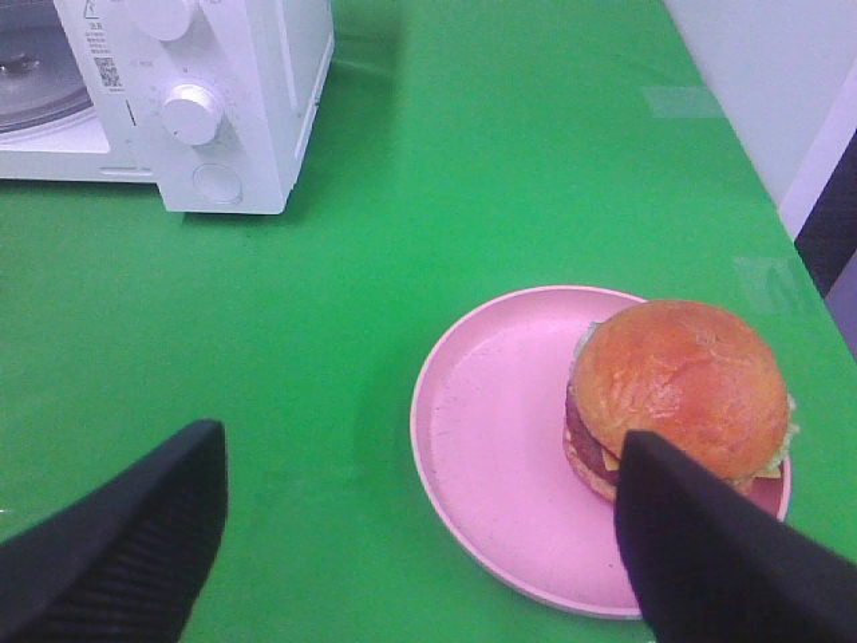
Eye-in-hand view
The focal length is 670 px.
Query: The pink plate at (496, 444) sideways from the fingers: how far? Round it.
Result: Right: 4 cm
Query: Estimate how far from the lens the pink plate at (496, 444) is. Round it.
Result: 39 cm
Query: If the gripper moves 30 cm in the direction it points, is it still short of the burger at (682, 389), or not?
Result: No
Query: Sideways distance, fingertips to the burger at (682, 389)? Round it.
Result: Right: 12 cm
